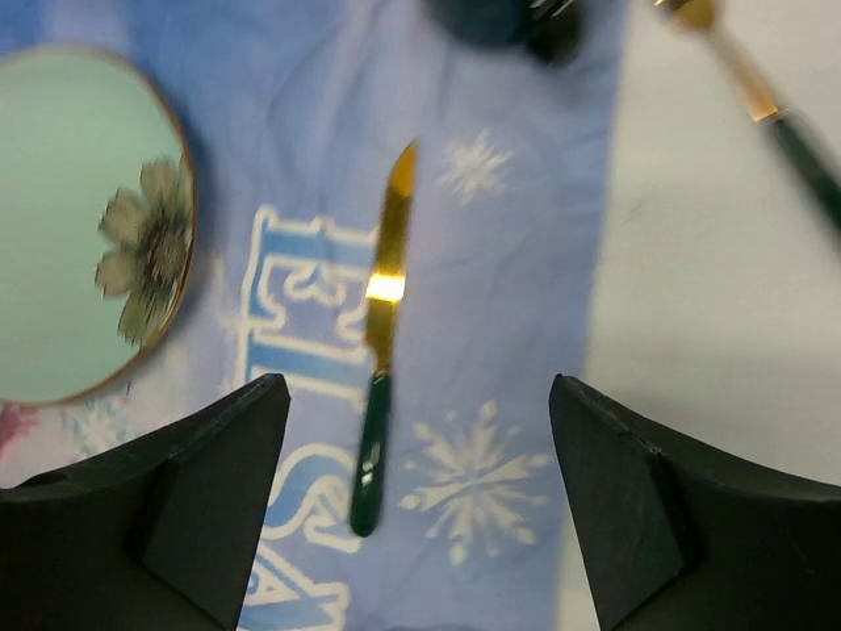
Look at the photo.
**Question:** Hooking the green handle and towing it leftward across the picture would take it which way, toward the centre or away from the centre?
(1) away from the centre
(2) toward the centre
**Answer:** (2) toward the centre

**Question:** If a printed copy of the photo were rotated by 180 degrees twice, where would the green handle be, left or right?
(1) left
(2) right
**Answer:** (2) right

